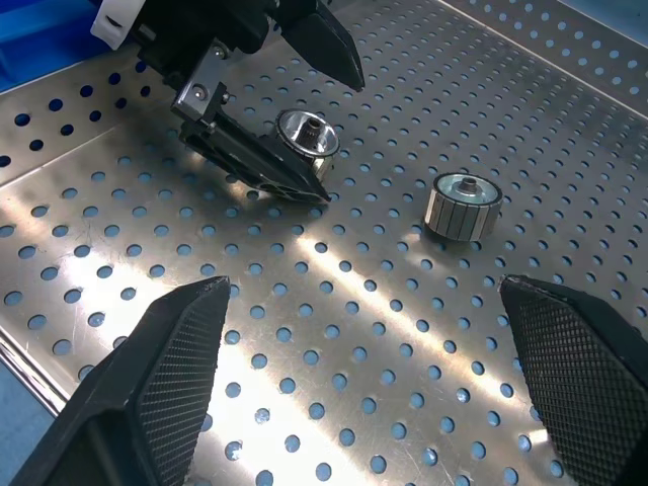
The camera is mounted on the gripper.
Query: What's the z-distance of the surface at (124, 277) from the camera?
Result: 0.182 m
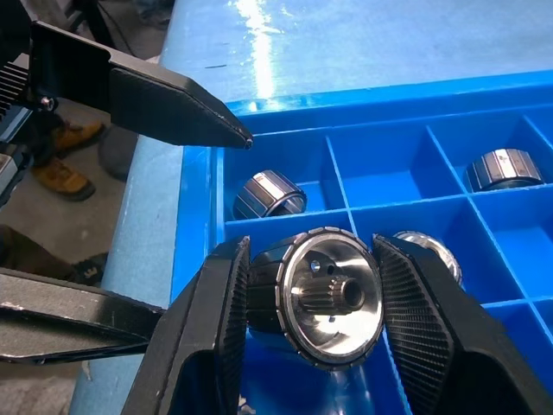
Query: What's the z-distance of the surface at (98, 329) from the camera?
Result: 0.080 m
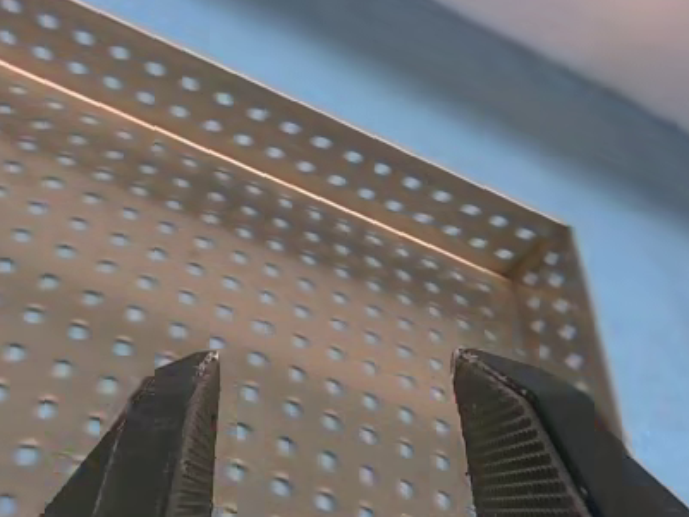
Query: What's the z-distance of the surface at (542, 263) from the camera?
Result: 0.320 m
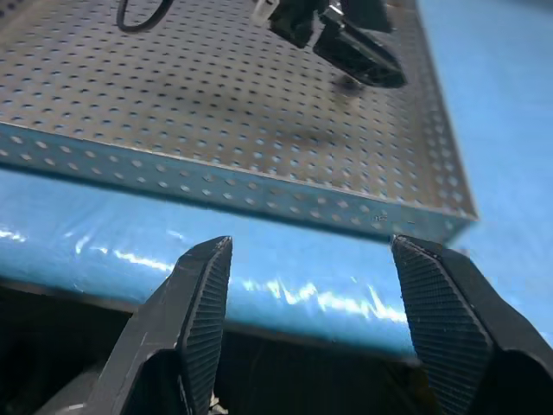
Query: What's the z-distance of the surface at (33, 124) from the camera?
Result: 0.241 m
